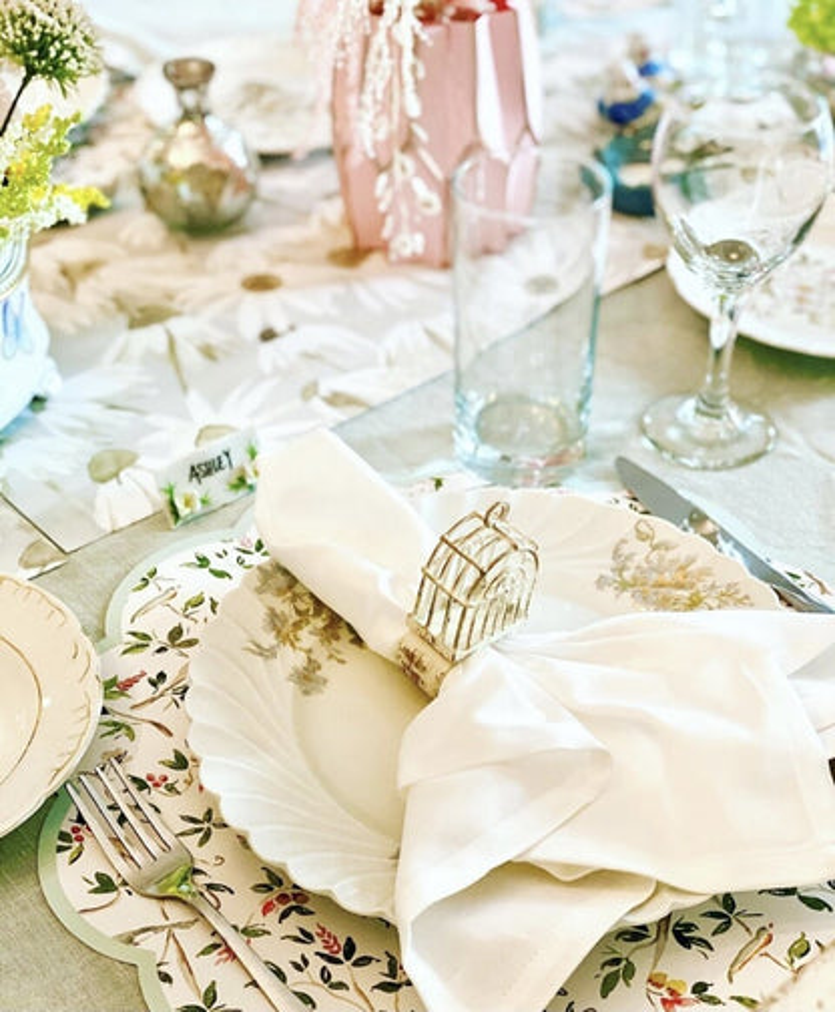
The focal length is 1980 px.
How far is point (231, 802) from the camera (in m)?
0.786
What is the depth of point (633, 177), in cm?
122.7
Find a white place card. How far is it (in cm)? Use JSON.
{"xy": [209, 476], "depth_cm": 99.2}
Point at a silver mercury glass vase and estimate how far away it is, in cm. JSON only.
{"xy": [197, 159], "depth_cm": 117.5}
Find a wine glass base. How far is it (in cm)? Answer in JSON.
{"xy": [707, 434], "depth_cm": 102.9}
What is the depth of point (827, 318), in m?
1.084
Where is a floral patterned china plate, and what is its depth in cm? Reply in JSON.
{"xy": [360, 703], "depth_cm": 84.7}
